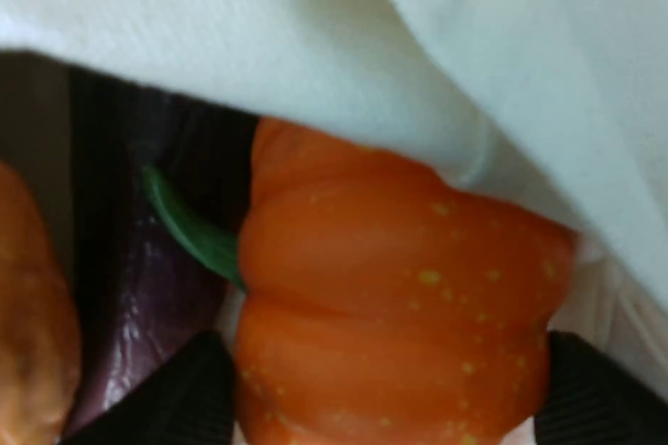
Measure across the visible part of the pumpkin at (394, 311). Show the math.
Physical size: about 4.6 cm
Edges: (248, 290), (548, 334)
Size in pixels = sqrt((548 - 248)^2 + (334 - 290)^2) = 303 px
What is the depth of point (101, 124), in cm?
12.3
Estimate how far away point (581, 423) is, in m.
0.098
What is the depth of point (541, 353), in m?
0.099
